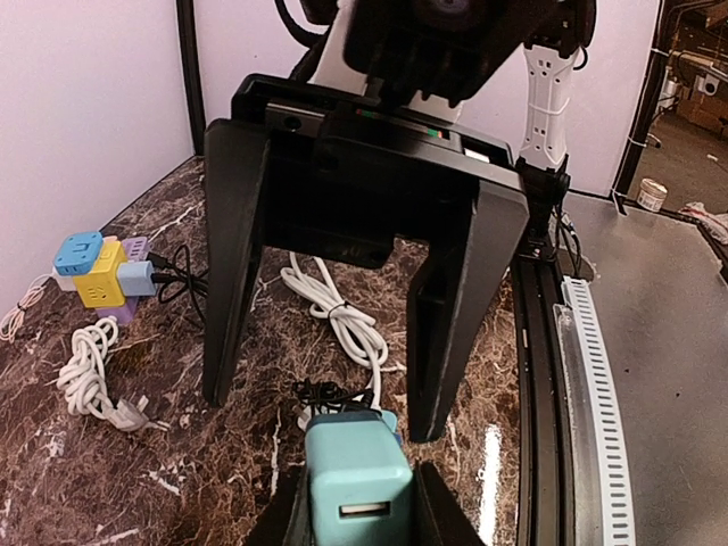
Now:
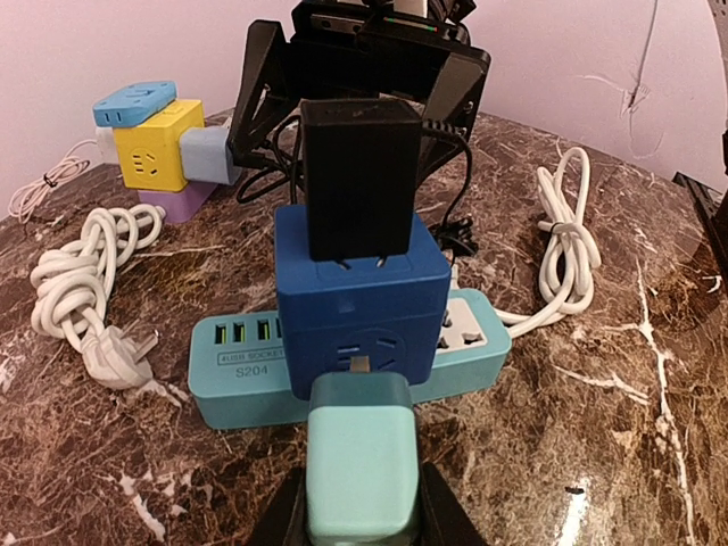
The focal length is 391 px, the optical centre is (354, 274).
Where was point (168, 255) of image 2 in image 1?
[128, 347]
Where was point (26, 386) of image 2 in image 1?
[75, 447]
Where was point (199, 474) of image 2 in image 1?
[187, 459]
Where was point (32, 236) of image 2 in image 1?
[25, 351]
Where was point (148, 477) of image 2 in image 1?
[162, 468]
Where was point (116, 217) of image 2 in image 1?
[90, 331]
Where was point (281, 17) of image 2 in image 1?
[152, 115]
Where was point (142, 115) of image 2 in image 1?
[90, 265]
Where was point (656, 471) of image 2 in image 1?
hidden
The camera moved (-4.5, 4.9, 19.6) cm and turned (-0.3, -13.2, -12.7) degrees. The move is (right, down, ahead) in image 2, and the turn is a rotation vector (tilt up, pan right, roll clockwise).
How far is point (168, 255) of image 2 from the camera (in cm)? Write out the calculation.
In image 1: (128, 347)
Lens distortion: too large to triangulate
Depth by eye ≈ 27.4 cm
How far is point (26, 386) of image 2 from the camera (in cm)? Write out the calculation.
In image 1: (75, 447)
Lens distortion: too large to triangulate
Depth by eye ≈ 17.4 cm
